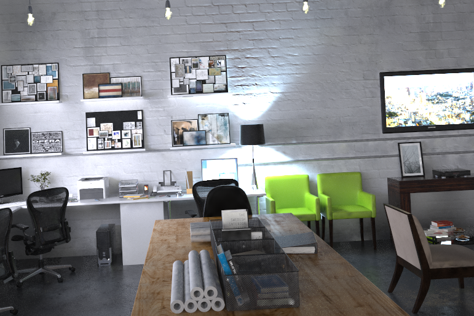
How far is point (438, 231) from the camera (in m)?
6.193
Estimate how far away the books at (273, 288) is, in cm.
243.2
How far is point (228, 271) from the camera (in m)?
2.362
